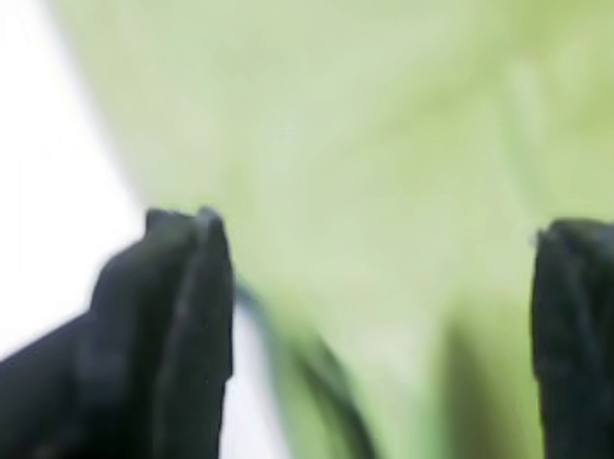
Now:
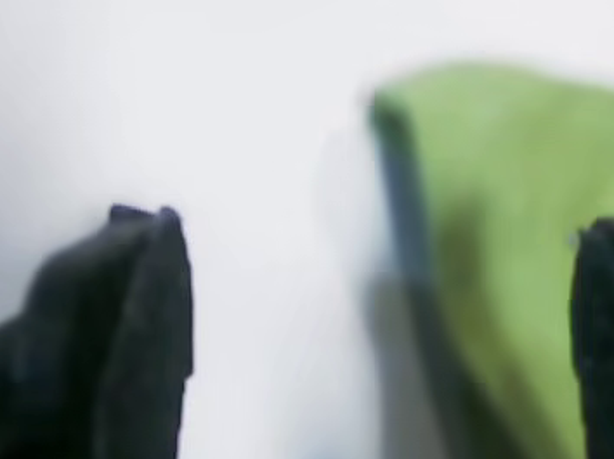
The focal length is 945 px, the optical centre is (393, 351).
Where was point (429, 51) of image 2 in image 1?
out of view
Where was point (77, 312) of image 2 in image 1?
on the gripper
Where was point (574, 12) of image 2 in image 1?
out of view
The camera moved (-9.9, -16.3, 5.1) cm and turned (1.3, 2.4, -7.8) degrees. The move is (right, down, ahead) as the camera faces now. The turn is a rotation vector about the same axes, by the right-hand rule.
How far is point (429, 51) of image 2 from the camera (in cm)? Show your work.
In image 1: out of view, so can't triangulate
Depth by eye ≈ 16.6 cm
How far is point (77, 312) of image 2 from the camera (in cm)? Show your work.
In image 1: it moves with the camera, so can't triangulate
Depth by eye ≈ 8.2 cm
